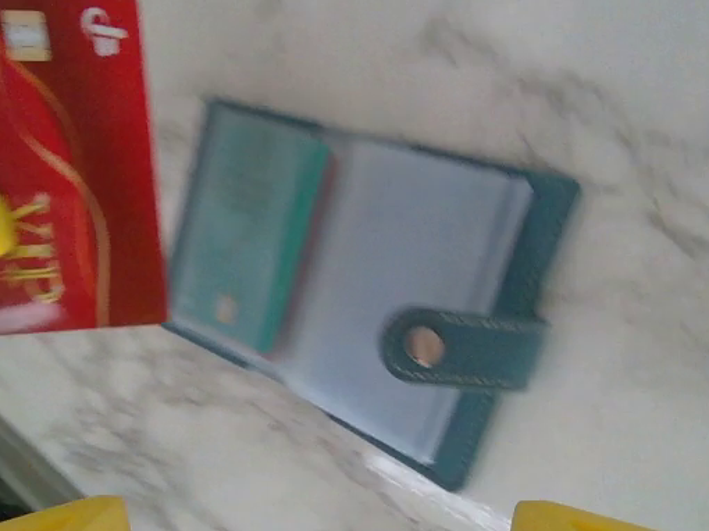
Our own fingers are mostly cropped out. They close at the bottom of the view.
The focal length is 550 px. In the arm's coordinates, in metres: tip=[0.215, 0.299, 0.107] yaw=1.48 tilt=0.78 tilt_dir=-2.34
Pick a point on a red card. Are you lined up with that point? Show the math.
Red card: at (31, 71)
Spot straight below the gripper: (511, 438)
Gap right in the picture ≈ -0.077 m
Gap up in the picture ≈ 0.095 m
Picture right, in the arm's axes = (cos(yaw), sin(yaw)) = (cos(1.48), sin(1.48)) = (0.091, 0.996)
Picture up, in the arm's axes = (-sin(yaw), cos(yaw)) = (-0.996, 0.091)
Move = gap right × picture right + gap up × picture up = -0.077 × (0.091, 0.996) + 0.095 × (-0.996, 0.091) = (-0.102, -0.068) m
New position = tip + move = (0.215, 0.299) + (-0.102, -0.068) = (0.113, 0.231) m
Length of the move = √((-0.102)² + (-0.068)²) = 0.123 m
Lined up (within 0.02 m)? 0.123 ≥ 0.02, so no
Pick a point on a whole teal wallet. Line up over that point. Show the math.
Whole teal wallet: at (367, 270)
Spot straight below the gripper: (511, 438)
Gap right in the picture ≈ -0.045 m
Gap up in the picture ≈ 0.054 m
Picture right, in the arm's axes = (cos(yaw), sin(yaw)) = (cos(1.48), sin(1.48)) = (0.091, 0.996)
Picture up, in the arm's axes = (-sin(yaw), cos(yaw)) = (-0.996, 0.091)
Move = gap right × picture right + gap up × picture up = -0.045 × (0.091, 0.996) + 0.054 × (-0.996, 0.091) = (-0.058, -0.040) m
New position = tip + move = (0.215, 0.299) + (-0.058, -0.040) = (0.157, 0.259) m
Length of the move = √((-0.058)² + (-0.040)²) = 0.070 m
Lined up to begin with (within 0.02 m)? 0.070 ≥ 0.02, so no
